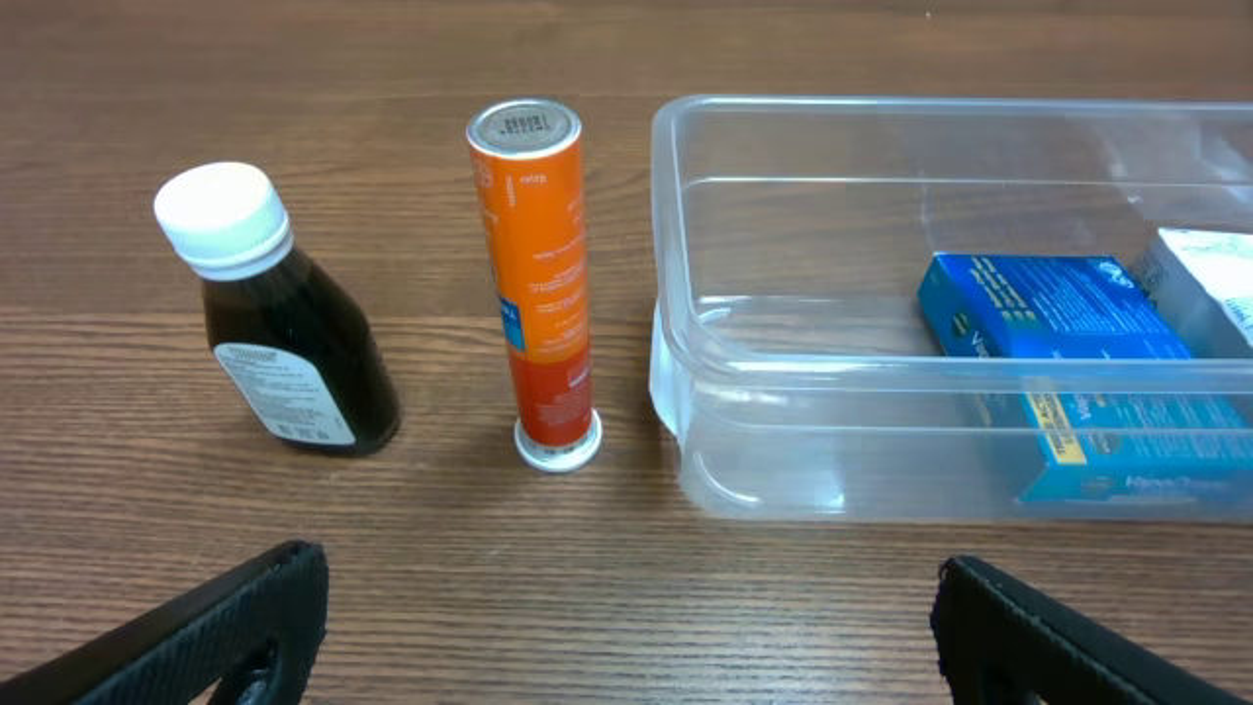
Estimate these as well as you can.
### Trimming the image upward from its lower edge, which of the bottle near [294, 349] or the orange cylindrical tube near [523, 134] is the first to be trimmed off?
The bottle.

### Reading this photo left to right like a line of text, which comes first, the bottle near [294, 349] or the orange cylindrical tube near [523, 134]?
The bottle.

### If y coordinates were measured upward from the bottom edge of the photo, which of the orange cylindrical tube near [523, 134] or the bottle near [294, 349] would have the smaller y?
The bottle.

